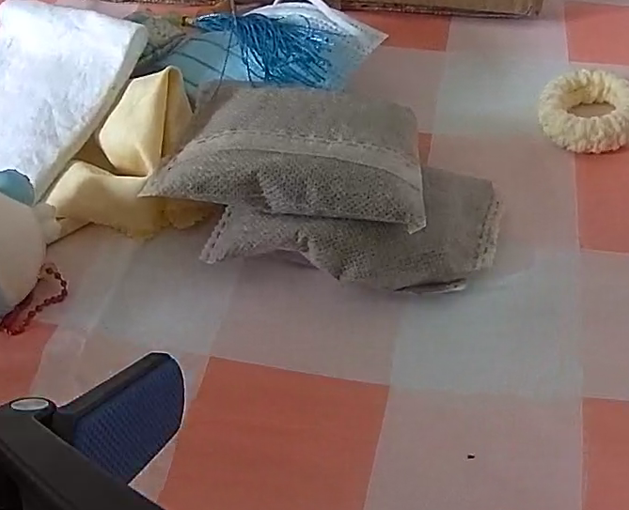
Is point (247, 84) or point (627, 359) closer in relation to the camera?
point (627, 359)

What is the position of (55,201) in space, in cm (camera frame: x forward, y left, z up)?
(24.9, 9.8, 1.9)

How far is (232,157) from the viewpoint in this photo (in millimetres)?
219

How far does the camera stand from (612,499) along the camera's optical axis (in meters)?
0.168

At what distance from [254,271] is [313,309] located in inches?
0.99

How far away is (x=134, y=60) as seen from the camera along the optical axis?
261 mm

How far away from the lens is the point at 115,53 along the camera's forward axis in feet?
0.848

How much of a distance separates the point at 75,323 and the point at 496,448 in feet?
0.457

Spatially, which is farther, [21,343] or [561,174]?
[561,174]

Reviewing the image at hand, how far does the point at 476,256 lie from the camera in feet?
0.734

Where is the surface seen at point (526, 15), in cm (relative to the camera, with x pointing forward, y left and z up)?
(31.0, -9.9, 11.5)

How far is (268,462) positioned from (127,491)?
0.120 meters

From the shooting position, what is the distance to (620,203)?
0.236m

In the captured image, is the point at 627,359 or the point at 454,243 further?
the point at 454,243

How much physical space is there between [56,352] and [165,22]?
0.155 m

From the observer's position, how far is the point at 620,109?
249mm

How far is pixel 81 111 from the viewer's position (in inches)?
10.18

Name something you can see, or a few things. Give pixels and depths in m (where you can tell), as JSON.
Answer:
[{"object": "cream hair tie", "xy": [589, 111]}, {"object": "blue tassel", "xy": [275, 48], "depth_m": 0.262}, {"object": "white cloth", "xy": [30, 100], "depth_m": 0.267}]
